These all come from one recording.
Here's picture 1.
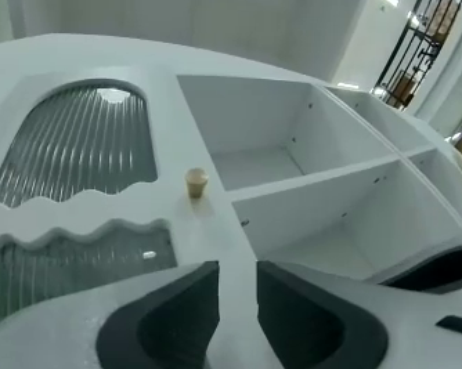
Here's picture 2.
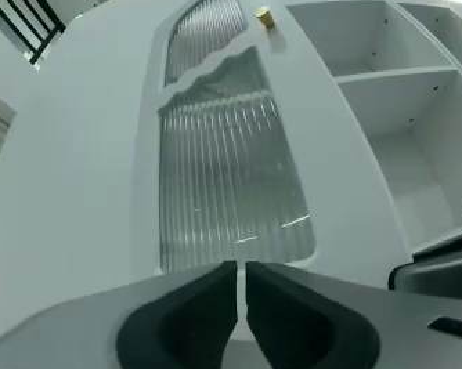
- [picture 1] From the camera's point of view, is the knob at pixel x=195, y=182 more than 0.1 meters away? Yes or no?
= yes
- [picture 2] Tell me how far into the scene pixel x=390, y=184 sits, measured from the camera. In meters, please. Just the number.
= 0.45
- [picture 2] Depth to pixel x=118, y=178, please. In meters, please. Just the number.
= 0.61
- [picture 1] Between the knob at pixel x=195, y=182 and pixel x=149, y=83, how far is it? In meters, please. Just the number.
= 0.24
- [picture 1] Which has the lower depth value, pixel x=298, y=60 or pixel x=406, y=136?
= pixel x=406, y=136
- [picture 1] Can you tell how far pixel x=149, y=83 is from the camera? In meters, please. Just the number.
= 0.31
